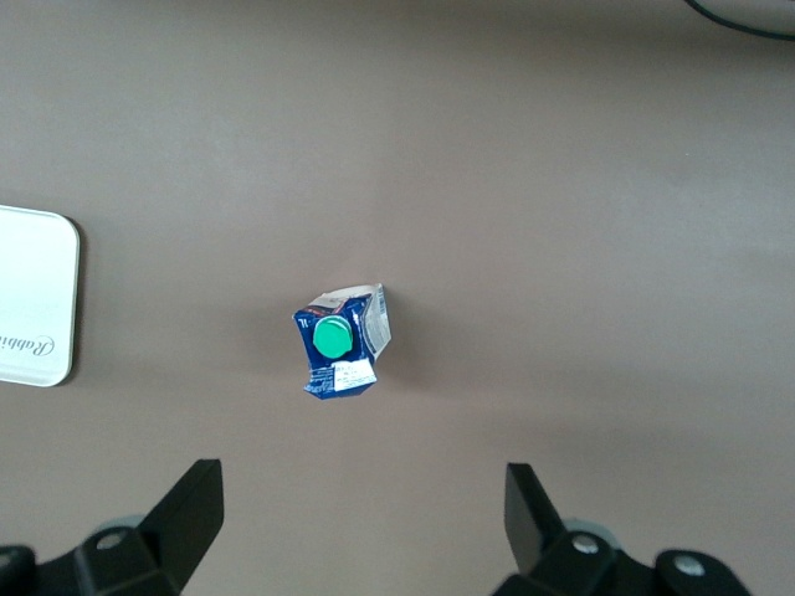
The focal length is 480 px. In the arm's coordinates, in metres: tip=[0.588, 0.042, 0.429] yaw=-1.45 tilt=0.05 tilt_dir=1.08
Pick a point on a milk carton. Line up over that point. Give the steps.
Milk carton: at (342, 342)
Where the gripper would land: (402, 318)
Gap right in the image ≈ -0.046 m
Gap up in the image ≈ 0.005 m (measured parallel to the ground, though from here the point appears below the landing spot)
Image right, in the arm's axes = (cos(yaw), sin(yaw)) = (cos(-1.45), sin(-1.45)) = (0.121, -0.993)
Image up, in the arm's axes = (-sin(yaw), cos(yaw)) = (0.993, 0.121)
Move = gap right × image right + gap up × image up = -0.046 × (0.121, -0.993) + 0.005 × (0.993, 0.121) = (-0.001, 0.046) m
Goal = tip + move = (0.588, 0.042) + (-0.001, 0.046) = (0.587, 0.088) m
Distance to move = √((-0.001)² + 0.046²) = 0.046 m
Lined up to begin with (within 0.02 m)? 0.046 ≥ 0.02, so no
